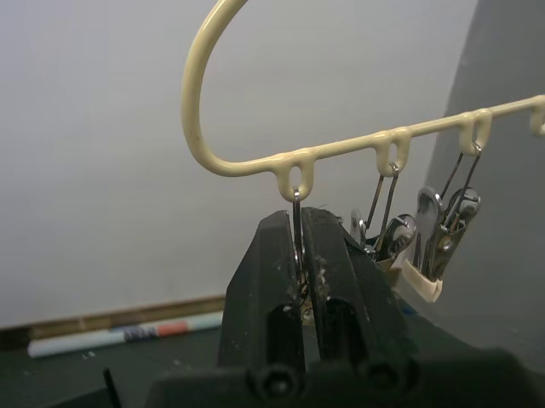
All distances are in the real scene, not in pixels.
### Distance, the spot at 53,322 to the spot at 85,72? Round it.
approximately 21 inches

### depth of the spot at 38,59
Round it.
approximately 20 inches

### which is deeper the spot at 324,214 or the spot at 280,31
the spot at 280,31

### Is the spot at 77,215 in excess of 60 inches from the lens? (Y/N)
N

